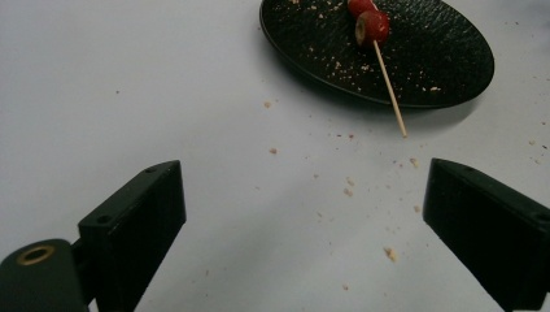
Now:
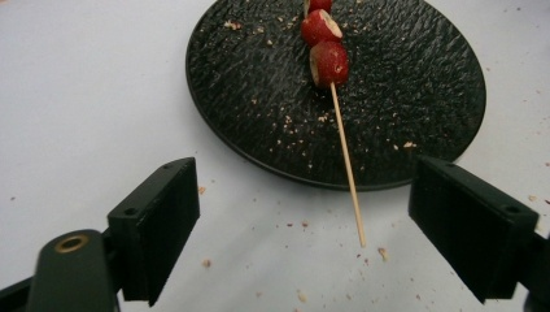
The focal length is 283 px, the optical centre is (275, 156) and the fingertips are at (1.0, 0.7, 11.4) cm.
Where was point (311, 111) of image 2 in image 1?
[355, 63]
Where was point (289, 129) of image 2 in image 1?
[340, 69]
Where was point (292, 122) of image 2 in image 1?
[341, 66]
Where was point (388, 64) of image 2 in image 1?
[415, 42]
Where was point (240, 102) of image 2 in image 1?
[301, 47]
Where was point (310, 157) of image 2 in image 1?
[358, 86]
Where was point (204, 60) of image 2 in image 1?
[273, 17]
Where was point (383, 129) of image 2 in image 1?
[413, 79]
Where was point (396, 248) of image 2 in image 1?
[424, 161]
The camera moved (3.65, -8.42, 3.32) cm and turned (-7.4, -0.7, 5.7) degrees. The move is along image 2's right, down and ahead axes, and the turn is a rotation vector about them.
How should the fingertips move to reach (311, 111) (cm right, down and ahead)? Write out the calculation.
Match in image 1: (355, 63)
Lens distortion: small
Without the rotation = (355, 63) rotated by (7.4, 0.7, -5.7) degrees = (351, 12)
Shift in y = 12 - 111 = -99 px
Pixels from centre = 12 - 156 = -144 px
Depth = (focal length * move down - pixels from centre * move ahead) / shift = (283 * (-8.42) - (-144) * 3.32) / (-99) = (-2382.86 - (-478.08)) / (-99) = -1904.78 / (-99) = 19.2 cm
Right of the camera = (x - centre x) * depth / focal length = (311 - 275) * 19.2 / 283 = 2.4 cm
Down from the camera = (y - centre y) * depth / focal length = (111 - 156) * 19.2 / 283 = -3.1 cm
From the fingertips = (right, down, depth) - fingertips = (2.4, -3.1, 19.2) - (1.0, 0.7, 11.4) = (1.4, -3.8, 7.8) cm
Would closing now pinch that exact spot? no
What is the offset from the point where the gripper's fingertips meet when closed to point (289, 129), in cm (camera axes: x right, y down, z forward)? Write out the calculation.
Match in image 1: (340, 69)
Lens distortion: small
Without the rotation = (340, 69) rotated by (7.4, 0.7, -5.7) degrees = (336, 20)
Shift in y = 20 - 129 = -109 px
Pixels from centre = 20 - 156 = -136 px
Depth = (focal length * move down - pixels from centre * move ahead) / shift = (283 * (-8.42) - (-136) * 3.32) / (-109) = (-2382.86 - (-451.52)) / (-109) = -1931.34 / (-109) = 17.7 cm
Right of the camera = (x - centre x) * depth / focal length = (289 - 275) * 17.7 / 283 = 0.9 cm
Down from the camera = (y - centre y) * depth / focal length = (129 - 156) * 17.7 / 283 = -1.7 cm
From the fingertips = (right, down, depth) - fingertips = (0.9, -1.7, 17.7) - (1.0, 0.7, 11.4) = (-0.1, -2.4, 6.3) cm
Would closing now pinch that exact spot? no
